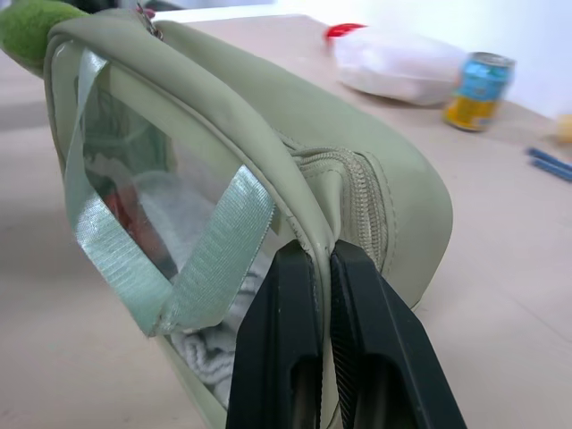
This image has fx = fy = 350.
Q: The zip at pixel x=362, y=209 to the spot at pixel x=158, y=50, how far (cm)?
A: About 9.6 centimeters
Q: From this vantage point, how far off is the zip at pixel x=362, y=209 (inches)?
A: About 4.2 inches
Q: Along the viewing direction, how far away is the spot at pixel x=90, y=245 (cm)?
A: About 17.1 centimeters
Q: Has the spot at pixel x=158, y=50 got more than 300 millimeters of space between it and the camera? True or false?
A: False
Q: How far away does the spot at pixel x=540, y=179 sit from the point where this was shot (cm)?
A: About 39.4 centimeters
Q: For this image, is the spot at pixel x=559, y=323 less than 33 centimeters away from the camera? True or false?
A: True
